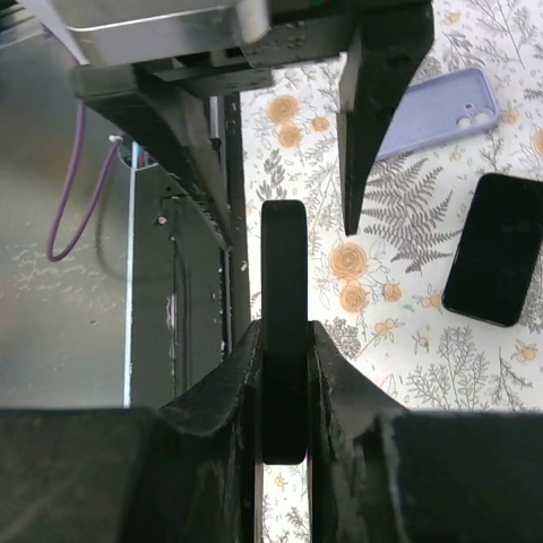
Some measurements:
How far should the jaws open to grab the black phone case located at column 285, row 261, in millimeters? Around 11 millimeters
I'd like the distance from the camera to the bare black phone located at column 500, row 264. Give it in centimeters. Around 42.0 centimeters
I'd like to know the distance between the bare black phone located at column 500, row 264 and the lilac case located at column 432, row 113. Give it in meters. Around 0.185 meters
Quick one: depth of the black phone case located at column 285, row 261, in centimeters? Around 11.4 centimeters
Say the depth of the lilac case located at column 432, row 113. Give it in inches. Around 19.1 inches
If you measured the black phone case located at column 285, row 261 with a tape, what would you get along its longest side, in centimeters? Around 6.9 centimeters
